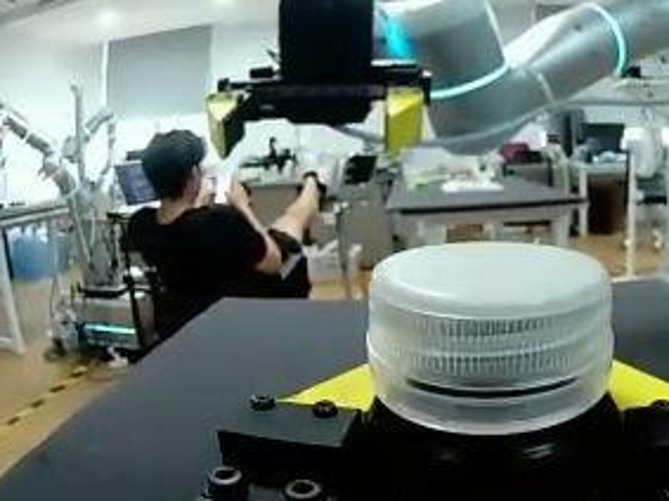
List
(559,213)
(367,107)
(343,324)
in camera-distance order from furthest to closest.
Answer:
(559,213), (343,324), (367,107)

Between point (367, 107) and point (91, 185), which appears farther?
point (91, 185)

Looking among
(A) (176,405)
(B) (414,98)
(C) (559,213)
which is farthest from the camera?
(C) (559,213)

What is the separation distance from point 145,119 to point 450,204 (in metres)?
4.561

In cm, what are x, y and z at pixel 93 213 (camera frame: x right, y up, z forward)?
(-148.4, 15.4, 279.6)

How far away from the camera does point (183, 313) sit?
177.0 cm

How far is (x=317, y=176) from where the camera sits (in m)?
2.743

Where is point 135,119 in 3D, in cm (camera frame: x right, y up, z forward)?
(-233.1, 134.4, 527.5)

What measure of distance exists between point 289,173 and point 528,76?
3.745m

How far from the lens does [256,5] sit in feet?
14.239

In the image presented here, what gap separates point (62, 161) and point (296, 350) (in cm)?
267.0

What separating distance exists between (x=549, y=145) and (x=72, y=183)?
364.6cm

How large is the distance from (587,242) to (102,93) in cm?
551.8

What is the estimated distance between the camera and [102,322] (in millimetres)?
2852

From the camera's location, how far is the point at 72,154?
2.920m

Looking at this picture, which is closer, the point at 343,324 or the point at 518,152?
the point at 343,324

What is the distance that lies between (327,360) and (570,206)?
4.320 ft

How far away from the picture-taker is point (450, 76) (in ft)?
1.537

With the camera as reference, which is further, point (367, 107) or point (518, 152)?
point (518, 152)

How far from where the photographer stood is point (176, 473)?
1.115 ft

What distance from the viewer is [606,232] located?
3949mm

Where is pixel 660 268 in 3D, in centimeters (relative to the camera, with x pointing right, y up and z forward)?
(215.0, -18.7, 285.6)

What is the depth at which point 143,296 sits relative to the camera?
2785 mm
